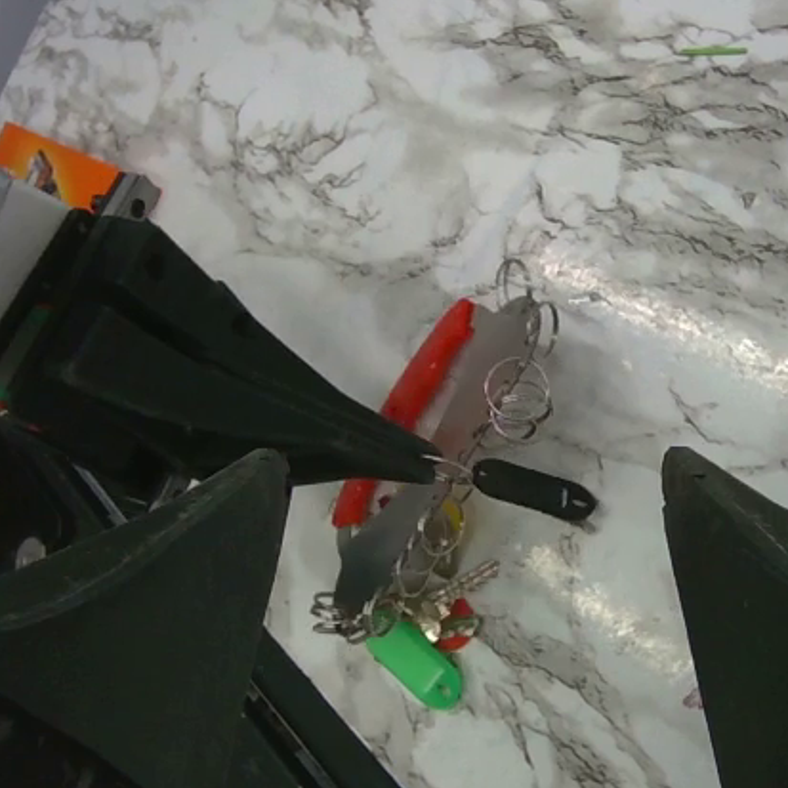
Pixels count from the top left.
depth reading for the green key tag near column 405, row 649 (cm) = 29.6
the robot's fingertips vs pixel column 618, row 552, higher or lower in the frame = higher
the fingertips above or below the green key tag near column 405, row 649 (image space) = above
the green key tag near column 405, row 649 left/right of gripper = left
